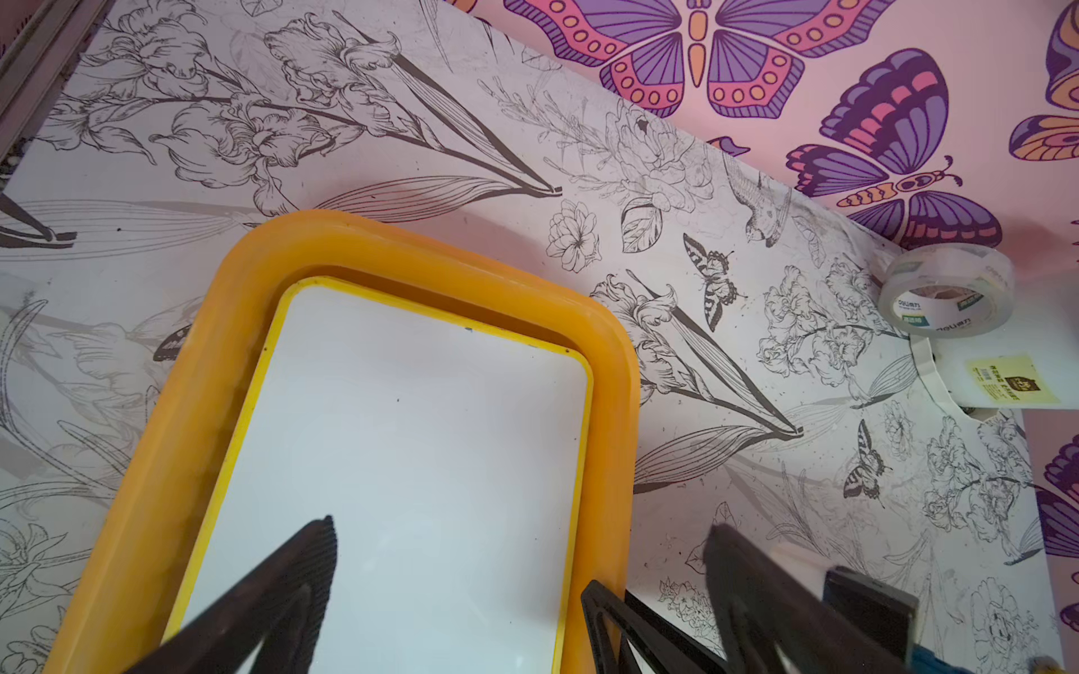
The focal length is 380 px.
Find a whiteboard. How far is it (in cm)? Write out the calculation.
Pixel: (413, 415)
Edge pixels: (230, 447), (571, 549)
Span in pixels = sqrt((571 - 230)^2 + (549 - 447)^2) = 356 px
Real span: about 21.1 cm
Distance = focal length * real span / span in pixels = 380 * 21.1 / 356 = 22.5 cm
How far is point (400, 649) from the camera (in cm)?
22.1
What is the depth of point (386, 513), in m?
0.228
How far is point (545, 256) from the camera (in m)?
0.331
